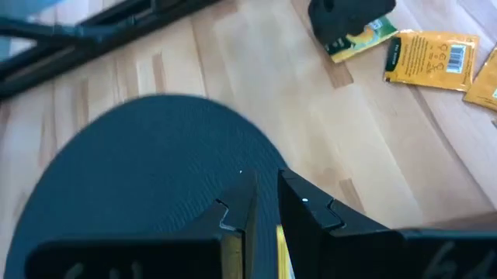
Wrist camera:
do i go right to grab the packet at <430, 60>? yes
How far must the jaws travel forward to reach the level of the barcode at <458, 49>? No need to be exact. 7 in
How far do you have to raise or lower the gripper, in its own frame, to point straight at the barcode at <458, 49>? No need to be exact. up 2 in
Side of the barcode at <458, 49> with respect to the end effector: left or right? right
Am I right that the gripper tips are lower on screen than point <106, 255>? no
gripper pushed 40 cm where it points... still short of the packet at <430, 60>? no
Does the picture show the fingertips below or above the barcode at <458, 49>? below
